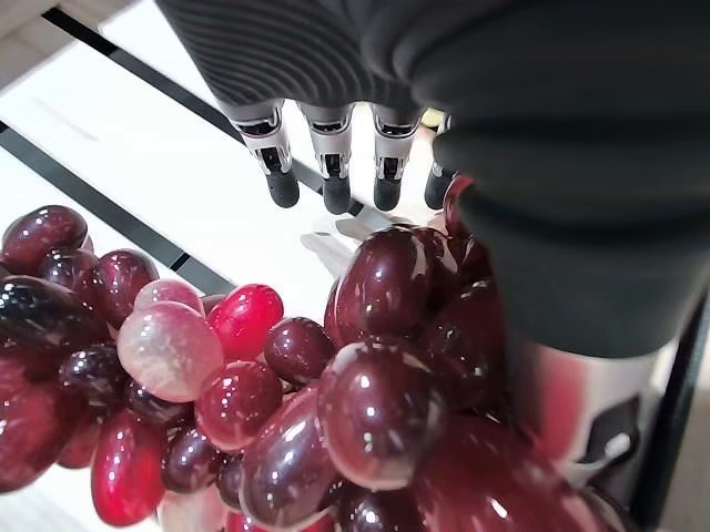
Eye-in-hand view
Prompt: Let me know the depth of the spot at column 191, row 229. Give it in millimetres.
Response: 183 mm.

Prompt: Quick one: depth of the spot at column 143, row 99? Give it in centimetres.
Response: The depth is 20.3 cm.

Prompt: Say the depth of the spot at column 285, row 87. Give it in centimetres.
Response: The camera is 7.7 cm from the spot at column 285, row 87.

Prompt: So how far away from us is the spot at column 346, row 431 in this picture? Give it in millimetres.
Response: 62 mm from the camera.

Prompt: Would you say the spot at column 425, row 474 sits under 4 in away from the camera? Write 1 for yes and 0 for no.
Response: 1

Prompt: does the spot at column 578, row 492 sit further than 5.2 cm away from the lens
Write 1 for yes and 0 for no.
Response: 1

